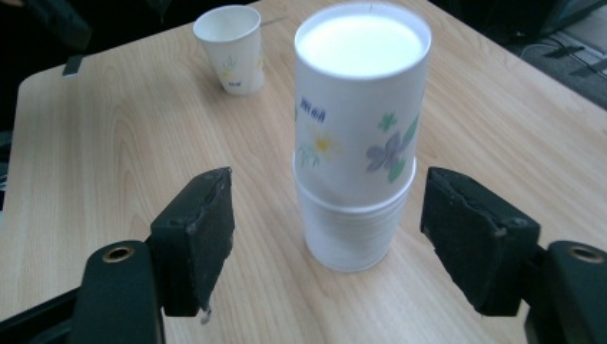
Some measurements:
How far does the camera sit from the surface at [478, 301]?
0.074 m
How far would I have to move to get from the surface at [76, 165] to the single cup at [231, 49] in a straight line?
0.213 m
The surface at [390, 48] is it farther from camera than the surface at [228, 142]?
no
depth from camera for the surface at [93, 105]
0.398 m
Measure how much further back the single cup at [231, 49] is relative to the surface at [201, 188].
0.236 m
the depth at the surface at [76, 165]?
0.340 m
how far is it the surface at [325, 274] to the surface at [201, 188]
0.187 m
